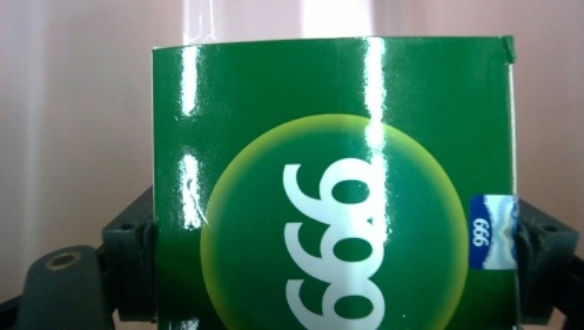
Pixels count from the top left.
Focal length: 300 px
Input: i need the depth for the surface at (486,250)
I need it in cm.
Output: Approximately 6.6 centimetres
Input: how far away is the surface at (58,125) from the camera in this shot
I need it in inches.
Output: Approximately 7.3 inches
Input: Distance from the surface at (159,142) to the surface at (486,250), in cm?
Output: Approximately 7.8 centimetres
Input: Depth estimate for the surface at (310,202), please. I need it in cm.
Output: Approximately 6.6 centimetres
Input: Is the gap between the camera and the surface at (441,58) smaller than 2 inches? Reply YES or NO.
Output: NO
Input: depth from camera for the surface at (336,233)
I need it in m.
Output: Approximately 0.066 metres
